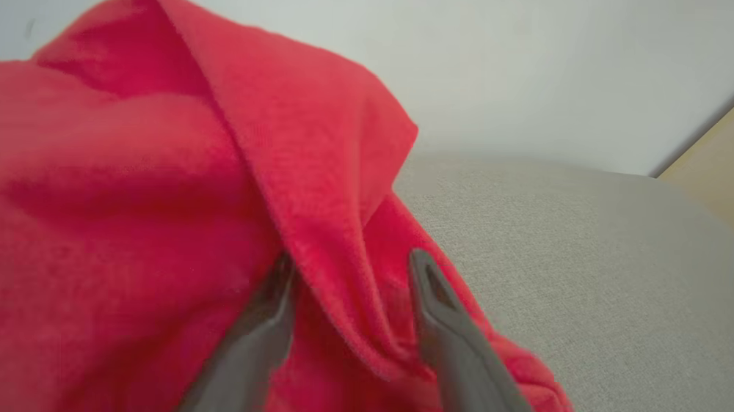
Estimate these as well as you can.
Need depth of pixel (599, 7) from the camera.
18.0 inches
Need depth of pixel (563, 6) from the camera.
17.5 inches
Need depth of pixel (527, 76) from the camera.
19.8 inches
